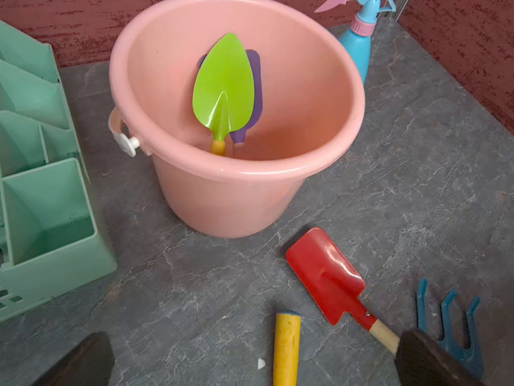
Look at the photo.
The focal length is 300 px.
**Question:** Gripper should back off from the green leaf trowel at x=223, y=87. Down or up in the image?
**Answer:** down

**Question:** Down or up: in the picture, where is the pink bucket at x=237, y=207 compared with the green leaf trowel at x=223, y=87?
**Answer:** down

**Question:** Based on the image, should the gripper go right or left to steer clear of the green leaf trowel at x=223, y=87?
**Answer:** right

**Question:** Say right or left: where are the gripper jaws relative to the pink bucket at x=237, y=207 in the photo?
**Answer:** right

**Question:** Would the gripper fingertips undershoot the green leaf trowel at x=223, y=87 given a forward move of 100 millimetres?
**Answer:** Yes

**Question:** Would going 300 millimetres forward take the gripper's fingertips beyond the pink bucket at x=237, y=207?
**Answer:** Yes

